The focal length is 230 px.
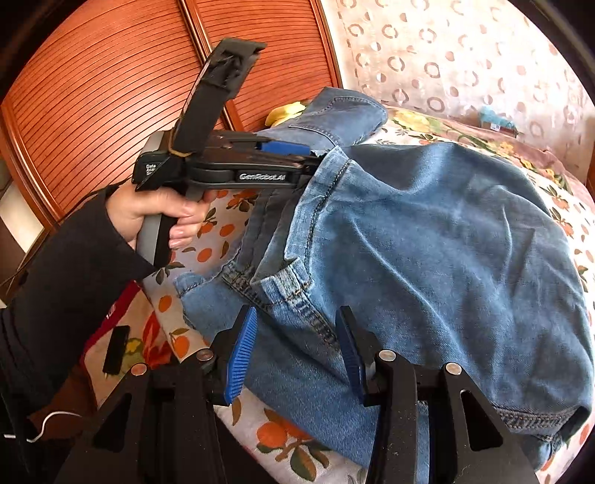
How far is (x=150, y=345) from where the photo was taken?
1.545 ft

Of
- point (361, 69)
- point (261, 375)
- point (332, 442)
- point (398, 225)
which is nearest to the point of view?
point (332, 442)

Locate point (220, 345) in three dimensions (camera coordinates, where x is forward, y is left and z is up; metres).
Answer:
(0.086, 0.030, -0.037)

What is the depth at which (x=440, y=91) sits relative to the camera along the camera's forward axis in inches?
48.50

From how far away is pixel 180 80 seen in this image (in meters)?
0.522

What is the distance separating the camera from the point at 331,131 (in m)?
0.303

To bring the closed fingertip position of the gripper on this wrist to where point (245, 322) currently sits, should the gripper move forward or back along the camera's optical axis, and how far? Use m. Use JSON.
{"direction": "back", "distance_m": 0.027}

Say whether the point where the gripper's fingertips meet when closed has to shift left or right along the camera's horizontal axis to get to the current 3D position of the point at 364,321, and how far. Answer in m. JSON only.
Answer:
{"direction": "right", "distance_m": 0.042}

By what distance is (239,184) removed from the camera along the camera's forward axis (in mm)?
163

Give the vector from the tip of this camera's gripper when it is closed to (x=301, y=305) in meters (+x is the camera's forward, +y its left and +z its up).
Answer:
(0.014, -0.002, 0.004)

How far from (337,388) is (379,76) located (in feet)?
7.281

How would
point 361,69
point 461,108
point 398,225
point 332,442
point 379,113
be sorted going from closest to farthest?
point 332,442
point 398,225
point 379,113
point 461,108
point 361,69

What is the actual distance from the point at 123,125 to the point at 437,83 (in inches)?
80.03

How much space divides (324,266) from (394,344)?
7.1 cm

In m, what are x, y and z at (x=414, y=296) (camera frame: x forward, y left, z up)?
(0.127, -0.073, -0.027)

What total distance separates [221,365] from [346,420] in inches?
3.32

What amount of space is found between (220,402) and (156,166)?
0.155m

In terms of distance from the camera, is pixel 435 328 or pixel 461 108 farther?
pixel 461 108

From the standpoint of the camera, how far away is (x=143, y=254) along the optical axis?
7.08 inches

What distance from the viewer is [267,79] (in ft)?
2.388

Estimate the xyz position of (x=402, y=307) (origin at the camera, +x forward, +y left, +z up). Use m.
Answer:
(0.129, -0.066, -0.033)

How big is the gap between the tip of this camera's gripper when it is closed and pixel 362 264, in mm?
58

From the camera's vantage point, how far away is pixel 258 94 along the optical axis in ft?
2.414

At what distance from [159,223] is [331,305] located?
6.18 inches

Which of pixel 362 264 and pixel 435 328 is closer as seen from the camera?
pixel 435 328

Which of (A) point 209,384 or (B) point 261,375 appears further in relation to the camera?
(B) point 261,375

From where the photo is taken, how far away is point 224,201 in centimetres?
32.6
